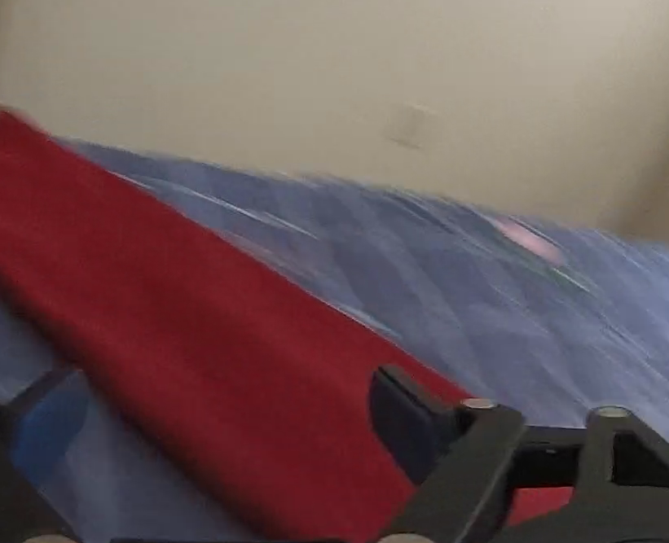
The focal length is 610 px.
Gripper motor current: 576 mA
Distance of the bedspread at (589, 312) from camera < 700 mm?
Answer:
Yep
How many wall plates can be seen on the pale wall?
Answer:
Just one.
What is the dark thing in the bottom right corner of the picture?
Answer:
It is part of the gripper, with a dark finger and linkage.
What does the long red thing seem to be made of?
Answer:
It seems to be made of soft fabric.
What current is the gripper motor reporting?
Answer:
The gripper motor is reporting 576 mA.
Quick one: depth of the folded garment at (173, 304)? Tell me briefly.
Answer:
The camera sees the folded garment at (173, 304) at a depth of 219 mm.
